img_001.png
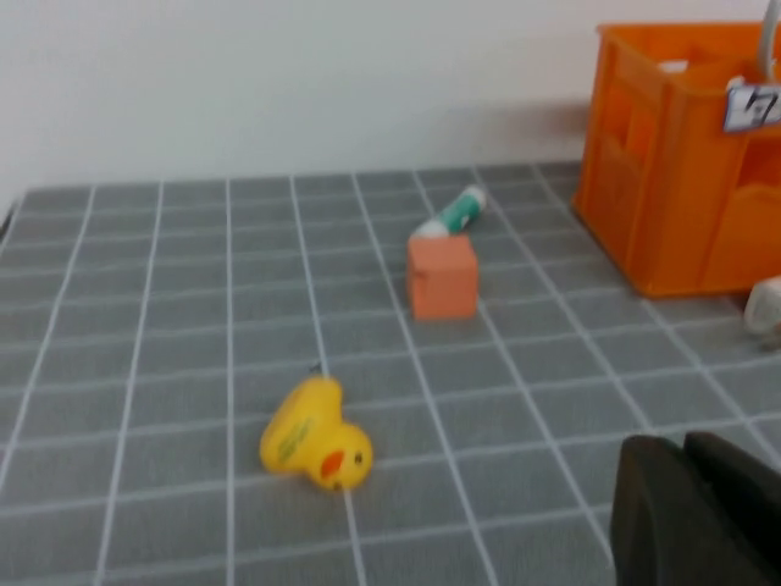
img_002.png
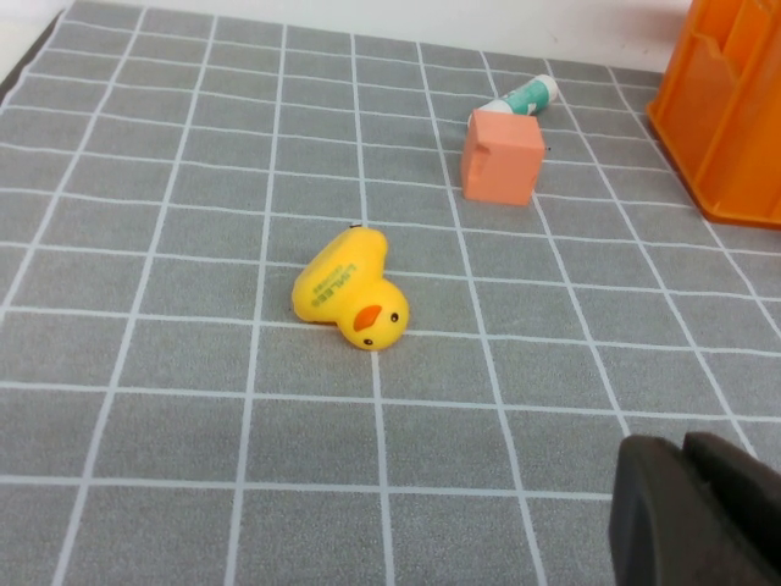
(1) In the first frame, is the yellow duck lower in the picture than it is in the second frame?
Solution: yes
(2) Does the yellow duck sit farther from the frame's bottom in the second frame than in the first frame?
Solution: yes
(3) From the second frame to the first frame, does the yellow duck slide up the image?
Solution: no
